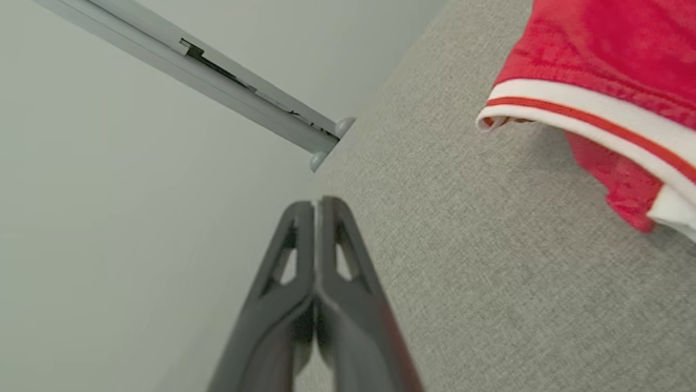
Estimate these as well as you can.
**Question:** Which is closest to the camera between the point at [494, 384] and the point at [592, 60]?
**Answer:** The point at [592, 60].

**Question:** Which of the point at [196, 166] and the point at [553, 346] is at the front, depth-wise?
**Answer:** The point at [553, 346].

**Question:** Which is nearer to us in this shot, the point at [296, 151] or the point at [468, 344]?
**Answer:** The point at [468, 344].

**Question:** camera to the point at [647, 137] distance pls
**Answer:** About 0.166 m.

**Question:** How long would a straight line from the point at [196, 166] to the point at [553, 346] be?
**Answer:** About 0.625 m.

